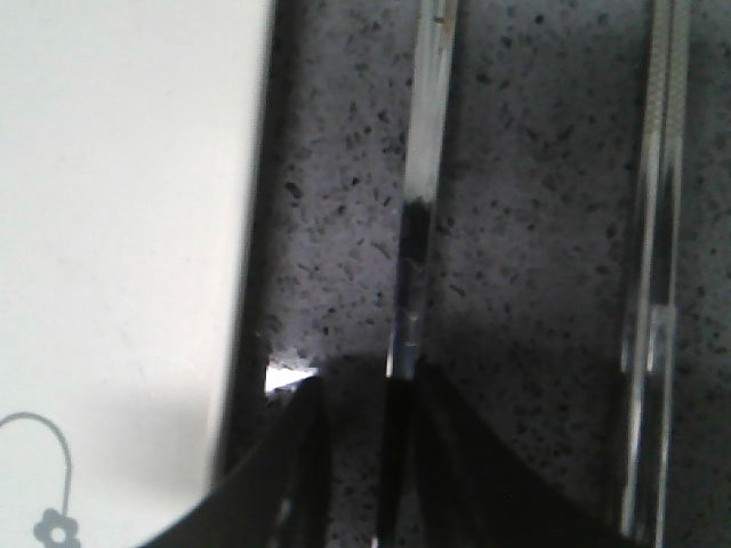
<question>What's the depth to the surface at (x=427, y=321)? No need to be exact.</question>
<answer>13 centimeters</answer>
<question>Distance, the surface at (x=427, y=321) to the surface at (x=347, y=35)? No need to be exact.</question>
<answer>7 centimeters</answer>
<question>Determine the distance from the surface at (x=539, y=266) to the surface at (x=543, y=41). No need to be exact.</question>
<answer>5 centimeters</answer>
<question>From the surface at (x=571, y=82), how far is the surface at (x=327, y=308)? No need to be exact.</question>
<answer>7 centimeters</answer>
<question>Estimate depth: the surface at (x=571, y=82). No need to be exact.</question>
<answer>12 centimeters</answer>
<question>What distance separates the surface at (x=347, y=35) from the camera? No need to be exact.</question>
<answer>13 centimeters</answer>
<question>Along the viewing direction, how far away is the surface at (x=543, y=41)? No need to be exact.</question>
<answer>12 centimeters</answer>
